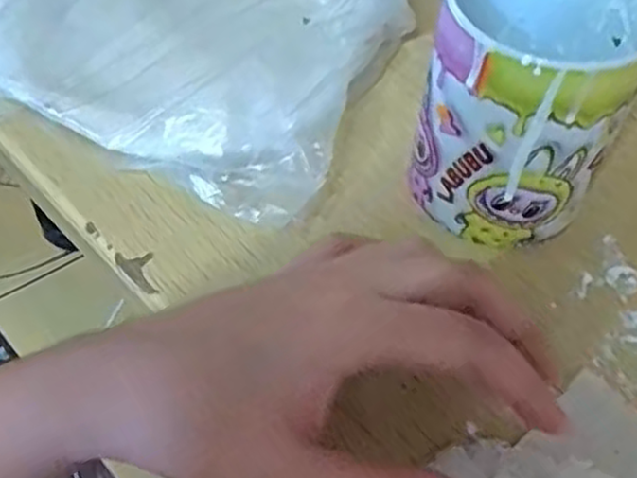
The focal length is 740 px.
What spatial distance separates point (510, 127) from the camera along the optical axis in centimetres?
28.0

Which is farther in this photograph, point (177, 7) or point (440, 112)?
point (177, 7)

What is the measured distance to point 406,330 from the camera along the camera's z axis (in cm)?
22.6

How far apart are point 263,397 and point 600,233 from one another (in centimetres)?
19.0

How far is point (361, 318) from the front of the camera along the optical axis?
0.738ft

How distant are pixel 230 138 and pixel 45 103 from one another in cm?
9.1

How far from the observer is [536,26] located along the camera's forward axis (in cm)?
33.5

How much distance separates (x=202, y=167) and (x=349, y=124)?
0.082m

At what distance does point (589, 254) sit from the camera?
32.8 centimetres

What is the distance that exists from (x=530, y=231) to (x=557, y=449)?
0.098 meters

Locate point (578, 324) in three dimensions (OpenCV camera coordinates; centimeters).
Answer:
(10.7, 3.6, 30.4)

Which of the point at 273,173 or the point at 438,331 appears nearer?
the point at 438,331

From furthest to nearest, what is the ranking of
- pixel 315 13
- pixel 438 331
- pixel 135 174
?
1. pixel 315 13
2. pixel 135 174
3. pixel 438 331

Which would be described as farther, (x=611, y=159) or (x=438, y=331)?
(x=611, y=159)

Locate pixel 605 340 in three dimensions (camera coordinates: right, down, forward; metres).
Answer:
(0.116, 0.042, 0.299)

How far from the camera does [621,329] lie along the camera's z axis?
30.2 centimetres

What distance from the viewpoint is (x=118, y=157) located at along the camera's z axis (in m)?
0.344

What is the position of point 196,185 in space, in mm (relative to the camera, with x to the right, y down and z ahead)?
(-55, -23, 332)

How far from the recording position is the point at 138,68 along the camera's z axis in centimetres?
36.1

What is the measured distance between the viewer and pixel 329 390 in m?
0.224

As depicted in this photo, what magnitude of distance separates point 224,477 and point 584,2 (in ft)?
0.793

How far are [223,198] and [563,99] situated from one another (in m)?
0.147

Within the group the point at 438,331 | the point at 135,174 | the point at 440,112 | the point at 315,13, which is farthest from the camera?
the point at 315,13
